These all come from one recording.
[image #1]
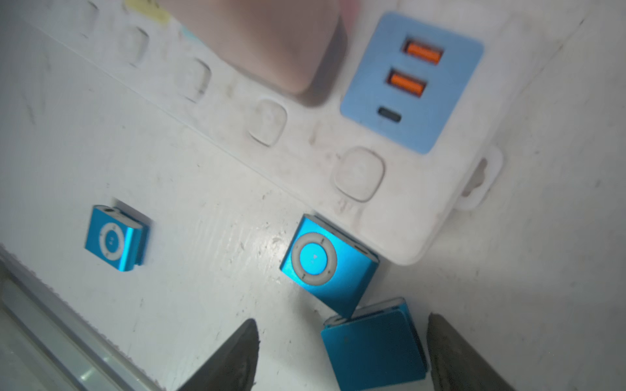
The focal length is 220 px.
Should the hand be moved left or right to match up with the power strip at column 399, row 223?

right

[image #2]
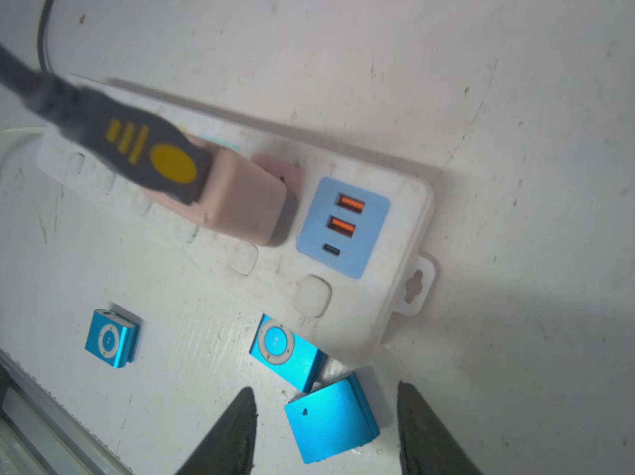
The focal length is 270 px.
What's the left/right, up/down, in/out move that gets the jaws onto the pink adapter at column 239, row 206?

3cm to the left, 6cm up, 3cm forward

